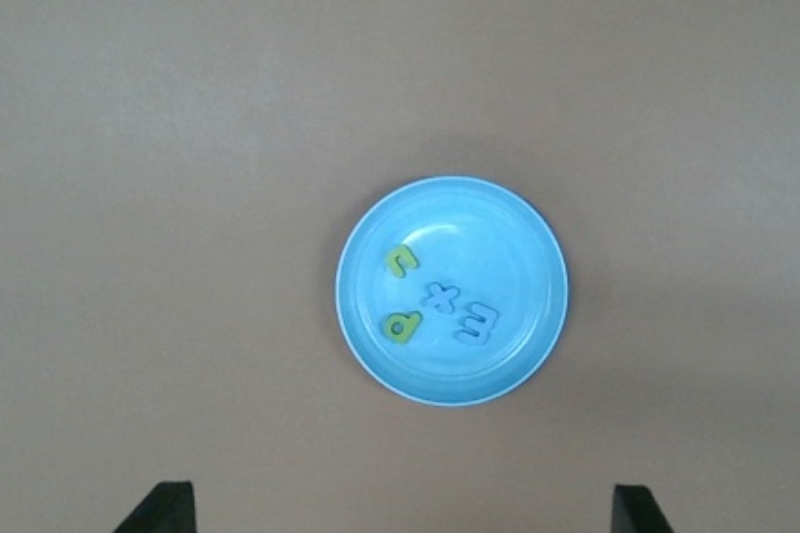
Prompt: The blue plate — how wide is it in reality (cm)? A rough figure will do.
Response: 20 cm

